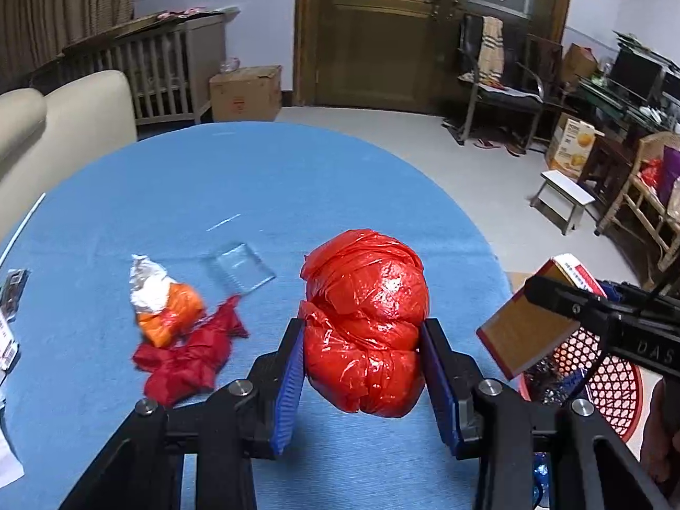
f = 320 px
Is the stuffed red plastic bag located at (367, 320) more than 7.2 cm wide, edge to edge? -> No.
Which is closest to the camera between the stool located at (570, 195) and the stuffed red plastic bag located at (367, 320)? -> The stuffed red plastic bag.
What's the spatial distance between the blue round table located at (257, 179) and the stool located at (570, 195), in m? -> 1.552 m.
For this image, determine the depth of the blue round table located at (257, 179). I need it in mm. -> 491 mm.
